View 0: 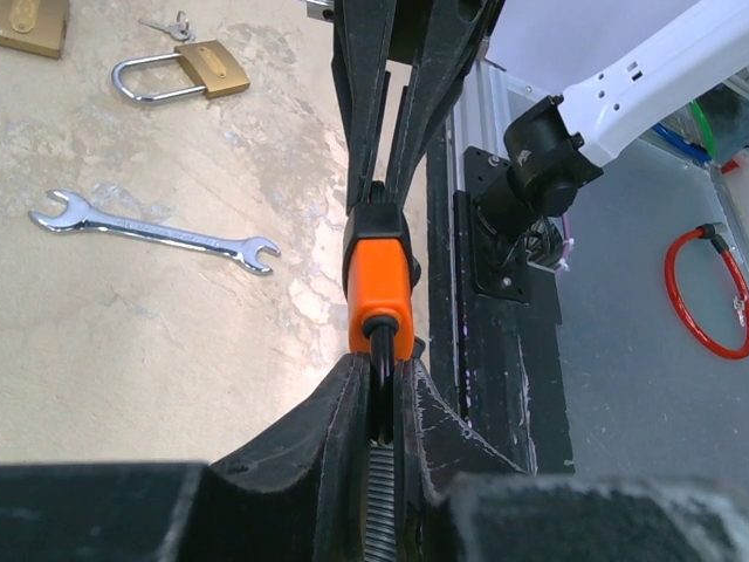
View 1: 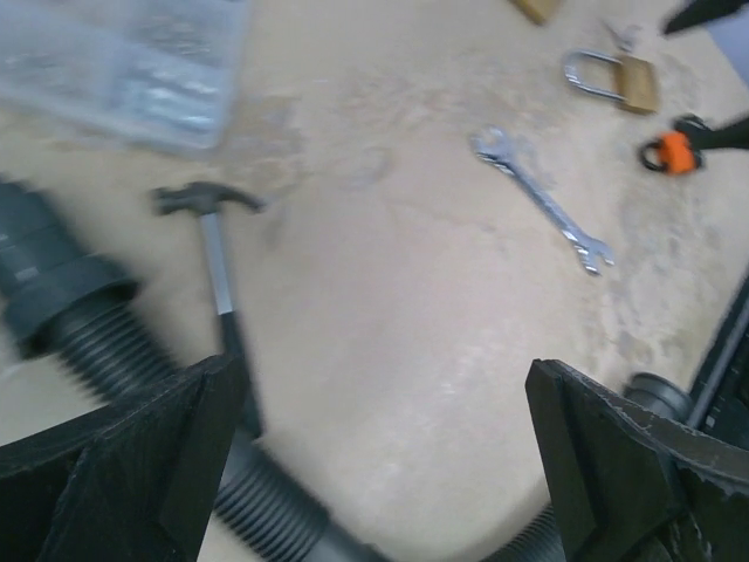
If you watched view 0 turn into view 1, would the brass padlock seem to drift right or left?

right

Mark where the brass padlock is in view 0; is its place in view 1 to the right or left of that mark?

right

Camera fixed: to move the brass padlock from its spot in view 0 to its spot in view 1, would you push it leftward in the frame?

no

